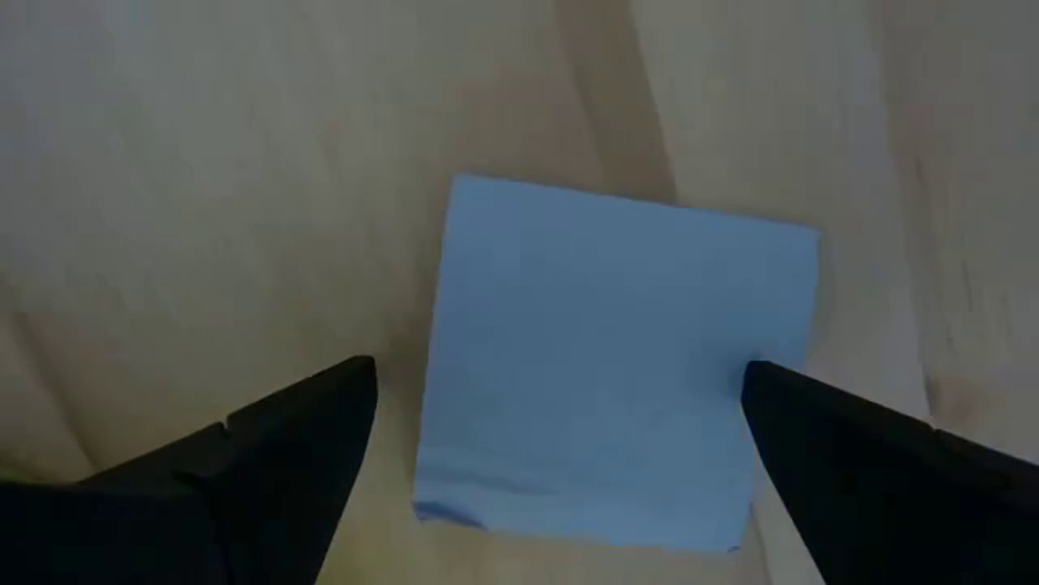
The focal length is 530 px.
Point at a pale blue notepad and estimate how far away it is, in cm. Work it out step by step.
Position in the image: (609, 366)
Edges: (595, 540), (638, 200)
Span in the image = √((638 - 595)² + (540 - 200)²) = 343 px
Actual span ≈ 7.7 cm
Depth = focal length × actual span / span in the image = 530 × 7.7 / 343 = 11.9 cm
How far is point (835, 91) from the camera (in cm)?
10.8
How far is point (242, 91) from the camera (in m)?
0.10
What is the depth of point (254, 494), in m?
0.07
